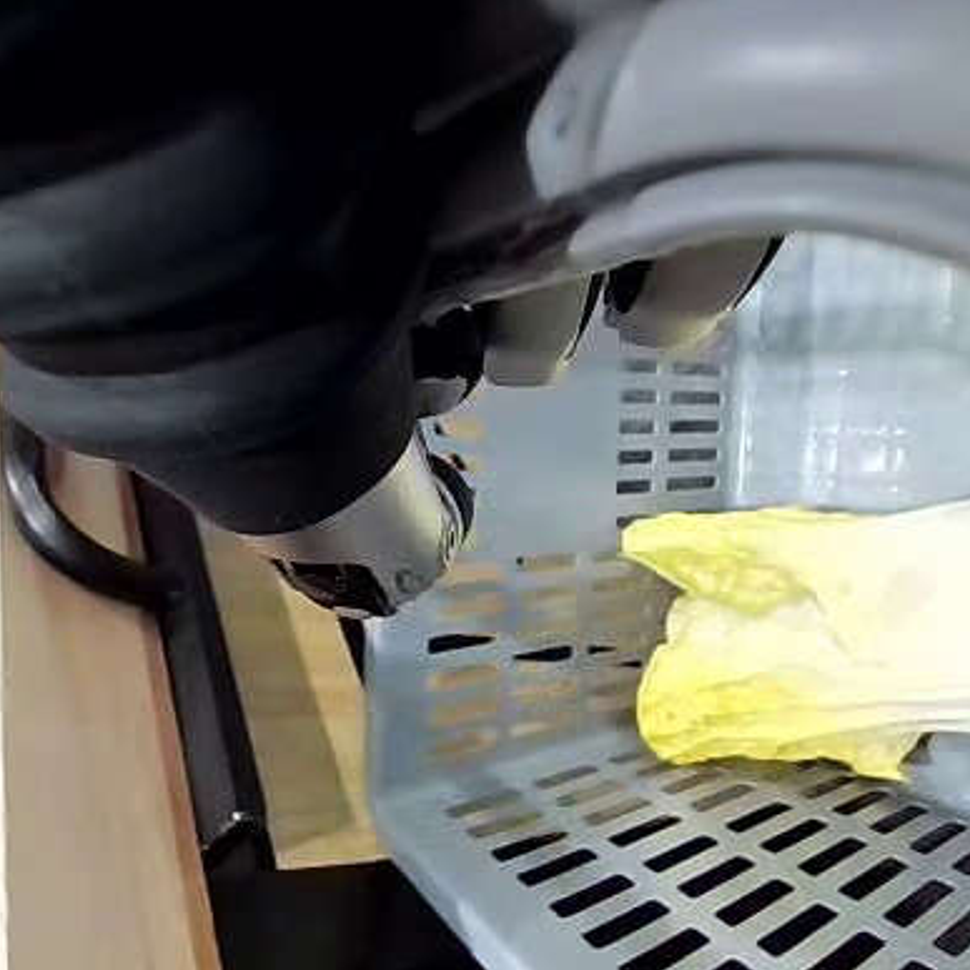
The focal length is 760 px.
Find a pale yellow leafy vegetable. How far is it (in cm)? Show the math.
Position in the image: (921, 635)
Edge pixels: (915, 511), (928, 736)
Size in the image = sqrt((928 - 915)**2 + (736 - 511)**2) = 225 px
Physical size ~ 7.5 cm
Distance = focal length * physical size / size in the image = 760 * 7.5 / 225 = 25.3 cm
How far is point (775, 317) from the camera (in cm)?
31.7
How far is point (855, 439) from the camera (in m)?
0.294
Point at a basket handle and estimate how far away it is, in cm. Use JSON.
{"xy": [868, 154], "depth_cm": 5.3}
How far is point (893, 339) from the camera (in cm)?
28.5
